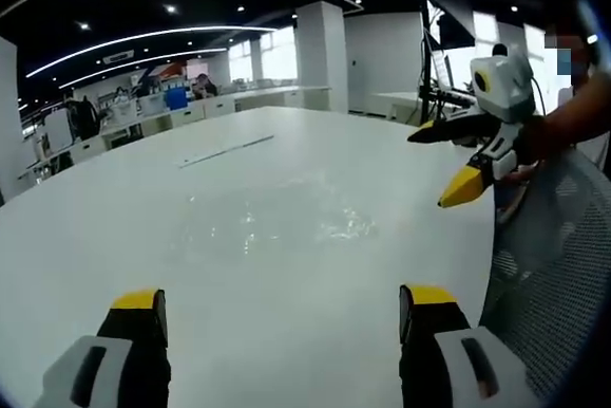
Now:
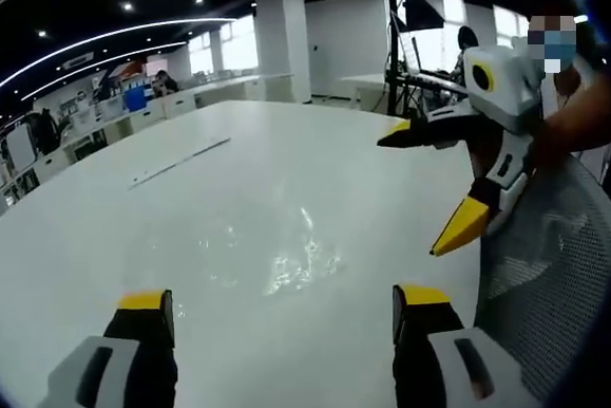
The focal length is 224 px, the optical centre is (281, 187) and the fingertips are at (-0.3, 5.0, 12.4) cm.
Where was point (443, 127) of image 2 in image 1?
[459, 123]
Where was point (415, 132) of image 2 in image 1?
[436, 129]
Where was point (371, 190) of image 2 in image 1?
[399, 182]
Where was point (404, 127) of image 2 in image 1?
[428, 125]
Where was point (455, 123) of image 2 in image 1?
[468, 120]
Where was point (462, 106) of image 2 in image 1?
[474, 108]
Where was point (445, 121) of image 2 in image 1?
[460, 119]
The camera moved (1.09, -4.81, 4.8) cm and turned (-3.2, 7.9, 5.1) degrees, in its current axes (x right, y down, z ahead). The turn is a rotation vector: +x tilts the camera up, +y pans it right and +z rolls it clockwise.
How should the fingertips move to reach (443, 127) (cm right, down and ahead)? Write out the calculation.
Match in image 1: (459, 123)
Lens distortion: too large to triangulate
Depth by eye ≈ 18.7 cm
Right of the camera ≈ 17.5 cm
Down from the camera ≈ -6.5 cm
Offset = (right, down, depth) - fingertips = (17.5, -6.5, 18.7) - (-0.3, 5.0, 12.4) = (17.8, -11.5, 6.3) cm
Between the fingers? no
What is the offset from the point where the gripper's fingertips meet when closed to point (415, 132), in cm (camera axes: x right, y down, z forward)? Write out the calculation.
Match in image 1: (436, 129)
Lens distortion: too large to triangulate
Depth by eye ≈ 21.3 cm
Right of the camera ≈ 15.0 cm
Down from the camera ≈ -6.2 cm
Offset = (right, down, depth) - fingertips = (15.0, -6.2, 21.3) - (-0.3, 5.0, 12.4) = (15.3, -11.2, 8.9) cm
Between the fingers? no
